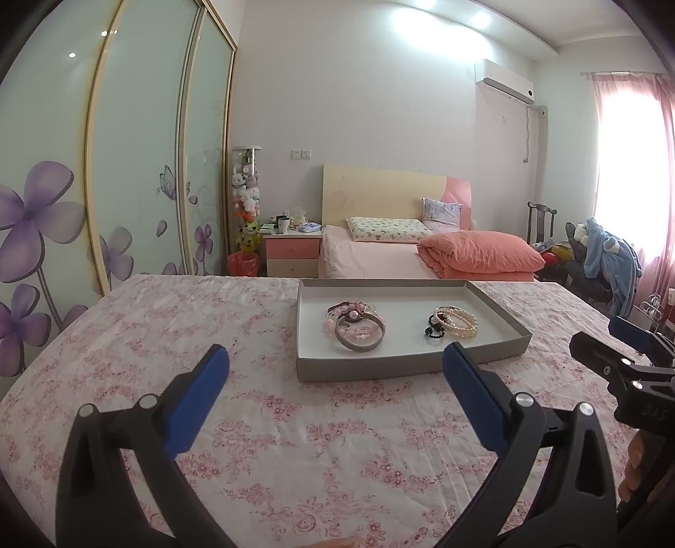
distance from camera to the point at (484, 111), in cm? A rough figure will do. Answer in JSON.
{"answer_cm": 206}
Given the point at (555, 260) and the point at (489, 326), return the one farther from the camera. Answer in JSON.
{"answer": "point at (555, 260)"}
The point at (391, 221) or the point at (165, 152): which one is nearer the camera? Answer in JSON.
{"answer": "point at (165, 152)"}
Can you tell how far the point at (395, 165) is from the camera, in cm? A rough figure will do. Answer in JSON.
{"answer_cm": 224}
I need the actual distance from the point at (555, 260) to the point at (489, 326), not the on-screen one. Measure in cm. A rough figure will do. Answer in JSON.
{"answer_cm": 221}
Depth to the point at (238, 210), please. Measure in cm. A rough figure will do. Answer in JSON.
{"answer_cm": 205}
